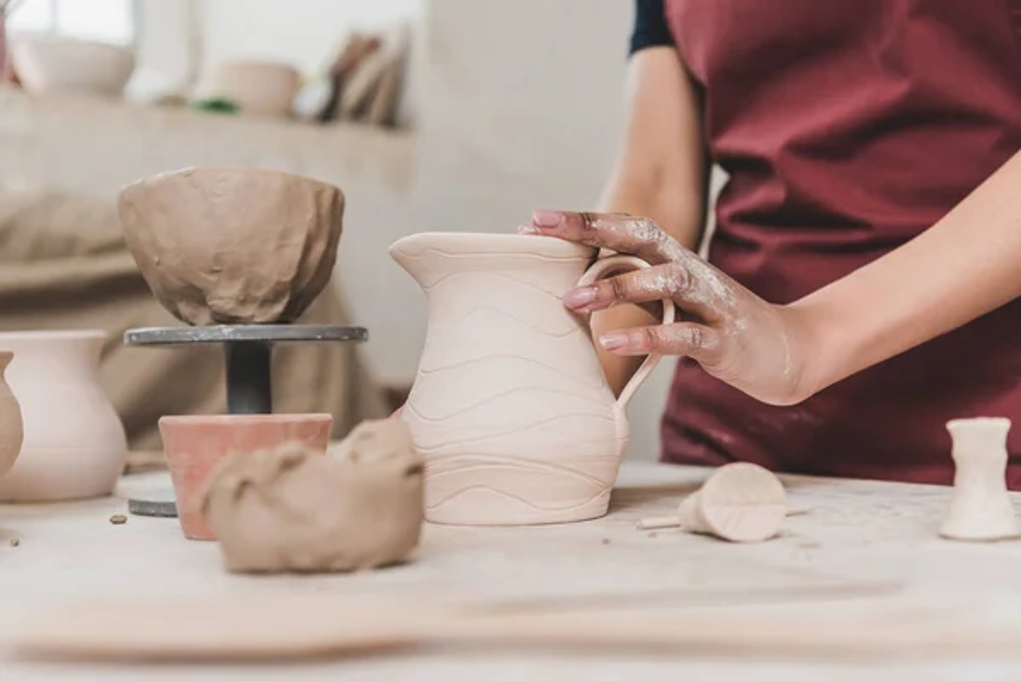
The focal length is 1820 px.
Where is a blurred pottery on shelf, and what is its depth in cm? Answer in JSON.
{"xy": [70, 65], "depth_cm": 279.9}
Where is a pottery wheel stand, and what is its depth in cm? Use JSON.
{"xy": [239, 370], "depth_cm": 115.0}
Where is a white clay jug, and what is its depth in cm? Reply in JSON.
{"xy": [513, 380], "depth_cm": 102.7}
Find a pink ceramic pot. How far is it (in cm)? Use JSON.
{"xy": [223, 441], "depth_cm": 97.5}
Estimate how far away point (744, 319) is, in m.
1.108
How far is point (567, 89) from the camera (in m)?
2.614
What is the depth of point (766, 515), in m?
0.947
